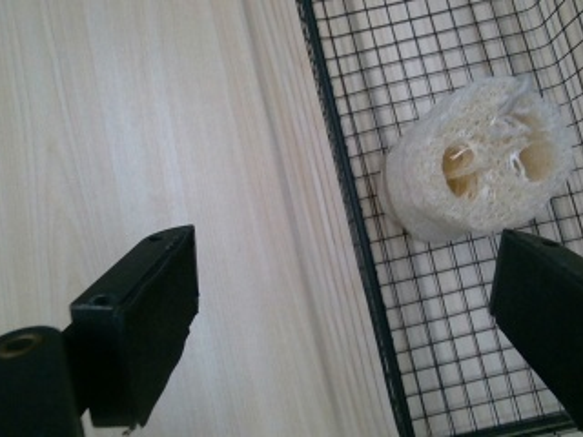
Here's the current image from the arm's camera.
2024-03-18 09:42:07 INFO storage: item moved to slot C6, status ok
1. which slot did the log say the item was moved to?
the log says it was moved to slot C6.
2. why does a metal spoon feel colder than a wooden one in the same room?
metal conducts heat away from your hand faster than wood does.
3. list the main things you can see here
loofah, wire basket, wood-look surface, black gripper fingers
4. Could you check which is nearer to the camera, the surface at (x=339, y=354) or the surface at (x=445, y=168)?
the surface at (x=445, y=168)
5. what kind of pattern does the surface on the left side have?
it has a pale wood grain pattern with fine streaks running along it.
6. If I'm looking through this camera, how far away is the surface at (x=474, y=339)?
0.228 metres
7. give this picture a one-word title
loofah
